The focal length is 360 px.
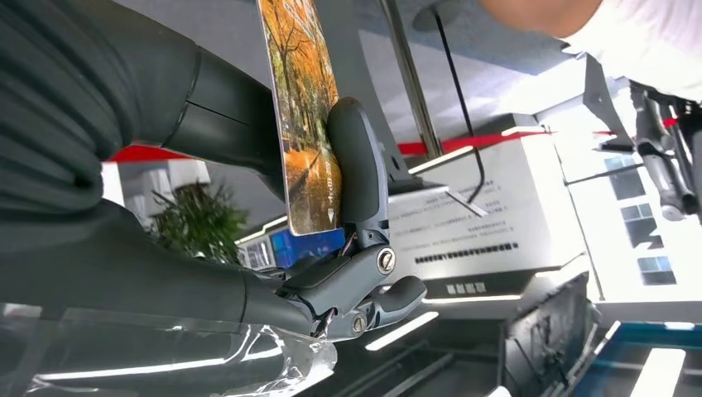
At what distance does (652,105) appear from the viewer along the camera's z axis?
1.560 metres

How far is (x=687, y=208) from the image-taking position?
59.55 inches
